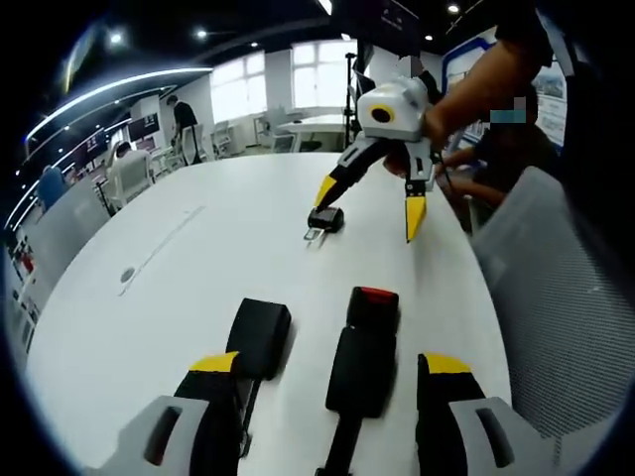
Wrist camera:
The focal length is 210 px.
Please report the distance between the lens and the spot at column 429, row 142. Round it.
About 0.21 m.
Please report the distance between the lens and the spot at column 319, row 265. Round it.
About 0.28 m.
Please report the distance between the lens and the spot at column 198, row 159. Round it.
About 2.12 m.
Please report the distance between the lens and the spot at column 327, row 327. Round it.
About 0.21 m.
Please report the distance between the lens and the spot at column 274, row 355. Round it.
About 0.17 m.
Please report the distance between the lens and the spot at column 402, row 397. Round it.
About 0.15 m.
